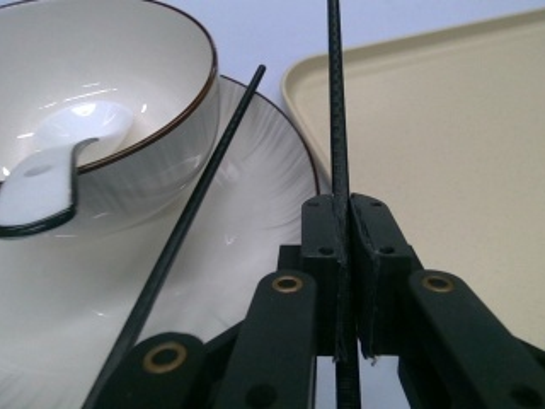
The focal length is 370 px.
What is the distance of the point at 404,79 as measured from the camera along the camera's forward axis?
248 mm

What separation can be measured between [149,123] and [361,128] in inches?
4.70

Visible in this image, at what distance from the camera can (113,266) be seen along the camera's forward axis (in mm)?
169

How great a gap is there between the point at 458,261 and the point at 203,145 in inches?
5.00

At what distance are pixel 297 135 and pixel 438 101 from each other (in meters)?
0.117

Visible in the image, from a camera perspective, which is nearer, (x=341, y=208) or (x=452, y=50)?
(x=341, y=208)

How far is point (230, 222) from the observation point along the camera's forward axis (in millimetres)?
180

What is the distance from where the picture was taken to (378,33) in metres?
0.282

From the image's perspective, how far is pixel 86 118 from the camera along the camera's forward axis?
0.186 meters

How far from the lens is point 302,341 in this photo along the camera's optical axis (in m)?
0.056

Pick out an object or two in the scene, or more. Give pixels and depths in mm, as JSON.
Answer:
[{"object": "white ceramic spoon", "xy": [46, 179], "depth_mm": 95}, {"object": "white ceramic bowl", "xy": [172, 94], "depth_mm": 185}]

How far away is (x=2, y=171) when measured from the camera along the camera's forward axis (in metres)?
0.163

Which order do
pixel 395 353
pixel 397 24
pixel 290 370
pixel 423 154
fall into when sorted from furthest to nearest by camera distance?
pixel 397 24
pixel 423 154
pixel 395 353
pixel 290 370

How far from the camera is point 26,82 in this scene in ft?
0.567

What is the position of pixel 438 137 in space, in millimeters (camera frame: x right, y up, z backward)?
(101, 41, -216)

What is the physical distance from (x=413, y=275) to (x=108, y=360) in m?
0.124

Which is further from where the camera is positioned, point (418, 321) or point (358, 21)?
point (358, 21)

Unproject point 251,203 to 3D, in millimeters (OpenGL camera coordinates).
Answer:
(-10, 0, -184)
